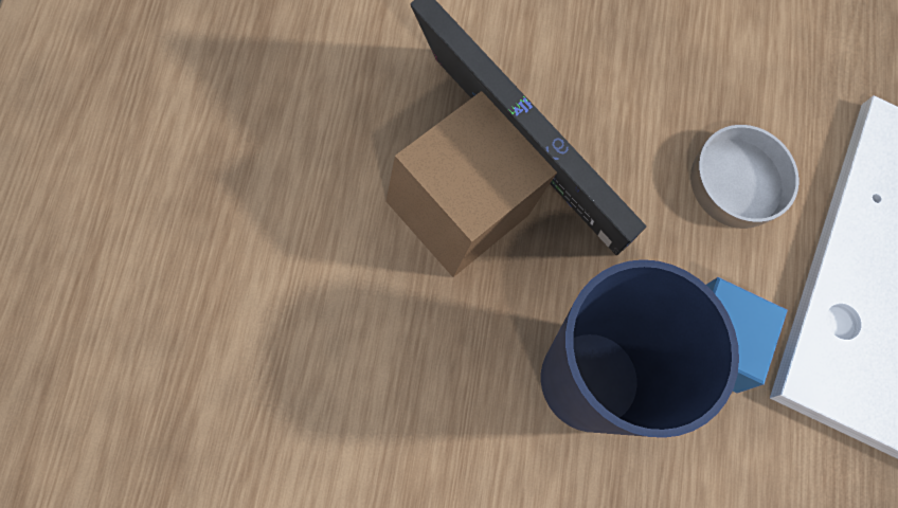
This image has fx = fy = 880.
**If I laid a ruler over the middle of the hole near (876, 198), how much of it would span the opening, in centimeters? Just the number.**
0.5

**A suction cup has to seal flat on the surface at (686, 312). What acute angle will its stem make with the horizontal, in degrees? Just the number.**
8

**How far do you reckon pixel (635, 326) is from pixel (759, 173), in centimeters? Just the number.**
12.5

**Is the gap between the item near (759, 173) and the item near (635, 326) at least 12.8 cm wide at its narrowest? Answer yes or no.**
no

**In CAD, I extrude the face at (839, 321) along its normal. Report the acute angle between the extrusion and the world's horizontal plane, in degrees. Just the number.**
90

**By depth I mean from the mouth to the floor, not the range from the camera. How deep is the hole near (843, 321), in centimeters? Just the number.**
0.7

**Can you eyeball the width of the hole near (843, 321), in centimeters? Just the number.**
1.8

